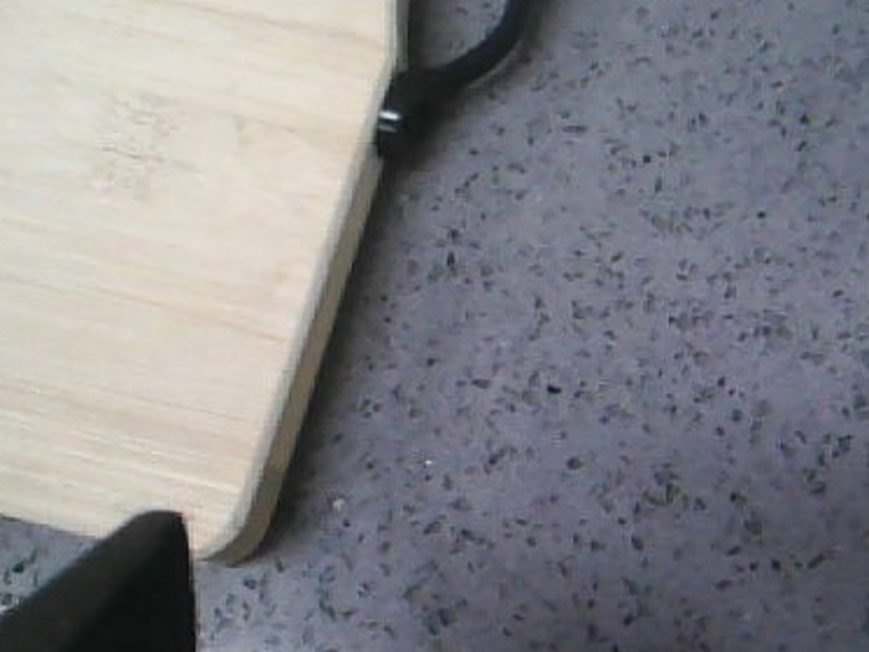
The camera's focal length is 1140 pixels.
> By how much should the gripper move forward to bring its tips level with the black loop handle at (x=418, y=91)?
Roughly 11.9 centimeters
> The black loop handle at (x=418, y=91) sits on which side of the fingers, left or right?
Left
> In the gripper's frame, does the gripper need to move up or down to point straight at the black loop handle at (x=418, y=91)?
Up
